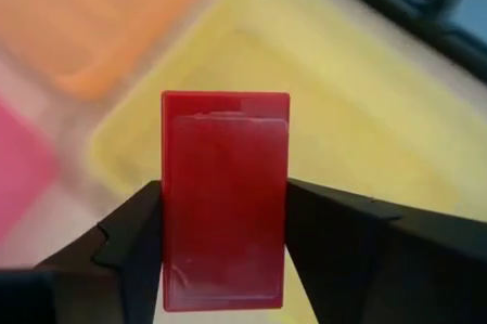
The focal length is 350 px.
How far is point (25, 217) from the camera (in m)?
0.254
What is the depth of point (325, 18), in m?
0.313
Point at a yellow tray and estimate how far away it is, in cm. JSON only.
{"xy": [393, 143], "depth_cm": 29.0}
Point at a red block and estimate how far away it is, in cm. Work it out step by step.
Location: (223, 127)
Edges: (226, 92), (226, 309)
Size in pixels = 309 - 92 = 217 px
Physical size ≈ 6.0 cm
Depth = focal length · physical size / size in pixels = 350 · 6.0 / 217 = 9.7 cm
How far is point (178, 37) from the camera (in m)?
0.298
